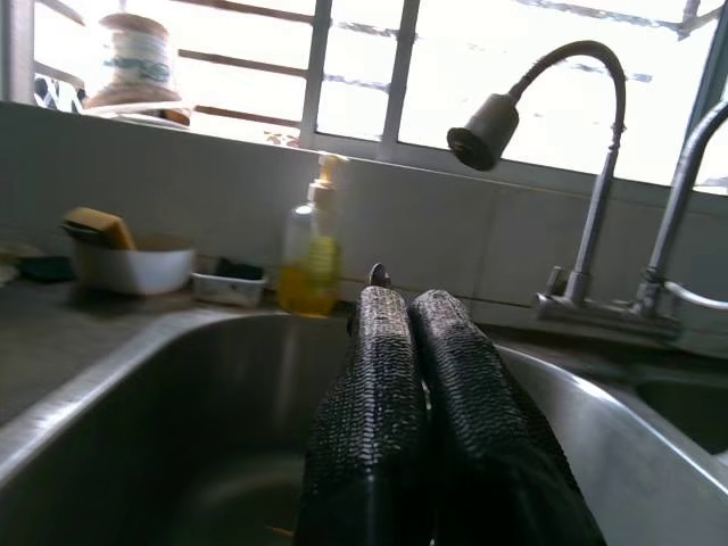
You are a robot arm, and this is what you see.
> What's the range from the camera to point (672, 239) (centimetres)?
49.7
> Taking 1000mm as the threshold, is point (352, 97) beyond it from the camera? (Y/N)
N
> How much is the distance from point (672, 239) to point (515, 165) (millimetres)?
230
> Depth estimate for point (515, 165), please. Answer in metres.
0.659
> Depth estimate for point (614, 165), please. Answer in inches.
19.3
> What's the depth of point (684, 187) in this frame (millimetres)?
493
